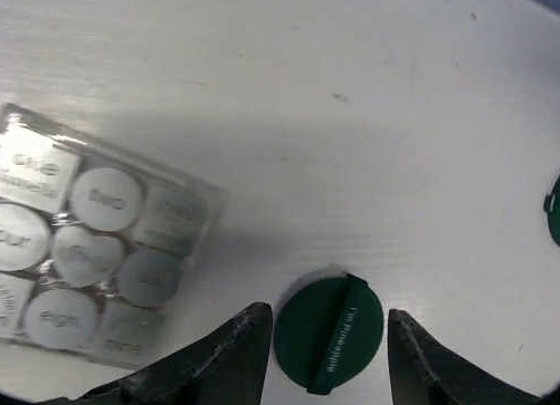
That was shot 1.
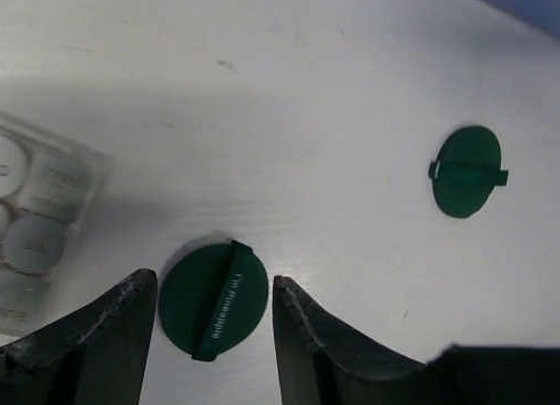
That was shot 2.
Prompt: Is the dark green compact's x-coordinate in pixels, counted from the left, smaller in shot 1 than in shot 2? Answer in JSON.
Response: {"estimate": "no"}

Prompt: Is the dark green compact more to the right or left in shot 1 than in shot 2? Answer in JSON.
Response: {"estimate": "right"}

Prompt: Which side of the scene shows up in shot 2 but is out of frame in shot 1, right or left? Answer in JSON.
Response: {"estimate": "right"}

